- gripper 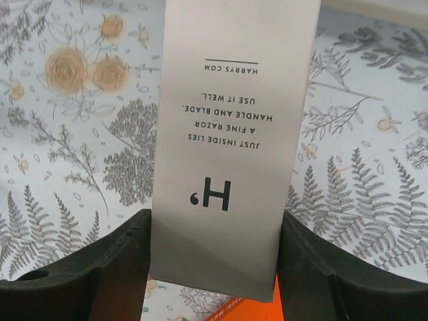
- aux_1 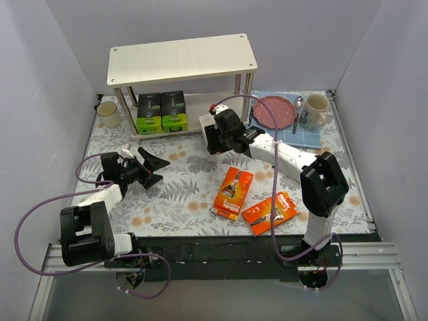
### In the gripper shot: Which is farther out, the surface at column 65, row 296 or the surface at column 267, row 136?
The surface at column 267, row 136

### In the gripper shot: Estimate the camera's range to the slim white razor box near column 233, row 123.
0.120 m

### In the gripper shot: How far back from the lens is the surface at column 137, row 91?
0.273 m

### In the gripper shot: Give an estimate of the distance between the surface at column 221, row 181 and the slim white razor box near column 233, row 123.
0.022 m

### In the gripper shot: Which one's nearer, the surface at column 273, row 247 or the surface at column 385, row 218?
The surface at column 273, row 247

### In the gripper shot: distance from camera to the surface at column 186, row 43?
0.120 m

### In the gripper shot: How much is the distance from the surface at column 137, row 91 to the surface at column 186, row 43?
0.163 m

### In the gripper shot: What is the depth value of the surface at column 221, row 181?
0.124 m

